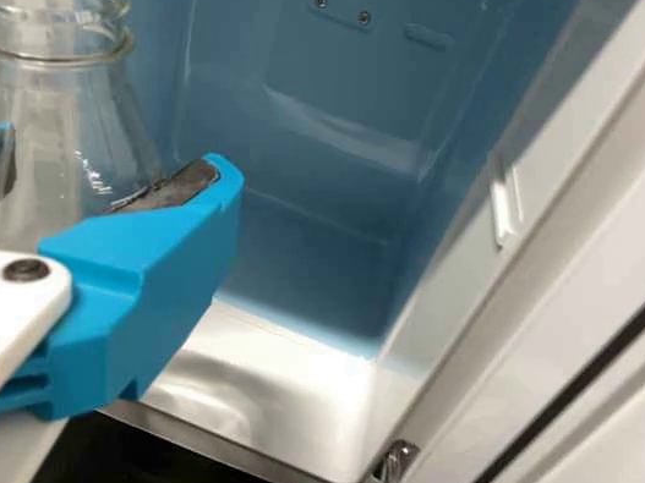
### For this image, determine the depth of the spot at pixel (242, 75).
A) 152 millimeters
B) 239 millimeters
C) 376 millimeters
C)

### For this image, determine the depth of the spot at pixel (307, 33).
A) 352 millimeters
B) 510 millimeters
A)

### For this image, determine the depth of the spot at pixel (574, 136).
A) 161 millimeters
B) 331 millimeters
A)

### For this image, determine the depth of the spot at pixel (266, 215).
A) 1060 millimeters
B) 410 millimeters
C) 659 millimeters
B)

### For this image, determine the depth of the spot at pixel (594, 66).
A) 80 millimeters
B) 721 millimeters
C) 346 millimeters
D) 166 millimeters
D)

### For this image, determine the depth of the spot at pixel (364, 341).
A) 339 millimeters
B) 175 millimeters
A)

